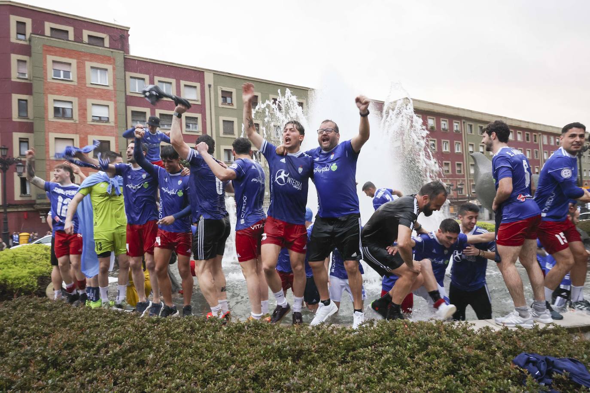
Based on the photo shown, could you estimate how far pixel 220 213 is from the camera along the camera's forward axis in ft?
16.5

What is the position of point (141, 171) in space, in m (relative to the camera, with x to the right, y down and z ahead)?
(-2.37, -0.39, 5.90)

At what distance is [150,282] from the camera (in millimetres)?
6422

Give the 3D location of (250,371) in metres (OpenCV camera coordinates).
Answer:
(-0.34, 1.35, 2.93)

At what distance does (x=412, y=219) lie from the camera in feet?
14.1

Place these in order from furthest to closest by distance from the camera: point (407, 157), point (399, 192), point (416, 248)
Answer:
point (407, 157) > point (399, 192) > point (416, 248)

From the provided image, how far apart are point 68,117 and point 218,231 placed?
32.1 m

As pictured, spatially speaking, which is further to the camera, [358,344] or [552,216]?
[552,216]

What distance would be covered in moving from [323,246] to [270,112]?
37027mm

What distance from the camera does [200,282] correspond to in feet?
15.9

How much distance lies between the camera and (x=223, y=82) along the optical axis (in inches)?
1508

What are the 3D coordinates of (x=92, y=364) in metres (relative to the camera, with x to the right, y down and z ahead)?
(-1.74, 1.45, 3.28)

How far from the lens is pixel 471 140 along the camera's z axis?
5703 centimetres

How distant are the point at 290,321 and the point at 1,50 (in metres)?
35.9

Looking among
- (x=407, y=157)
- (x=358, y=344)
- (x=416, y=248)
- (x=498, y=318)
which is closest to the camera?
(x=358, y=344)

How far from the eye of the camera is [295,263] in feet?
14.9

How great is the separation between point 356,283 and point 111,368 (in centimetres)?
256

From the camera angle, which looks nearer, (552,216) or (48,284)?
(552,216)

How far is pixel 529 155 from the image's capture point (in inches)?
2640

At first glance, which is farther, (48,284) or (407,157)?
(407,157)

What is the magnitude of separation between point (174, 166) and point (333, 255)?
271 cm

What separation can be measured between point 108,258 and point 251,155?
9.63 ft

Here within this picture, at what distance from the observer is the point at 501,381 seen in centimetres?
260
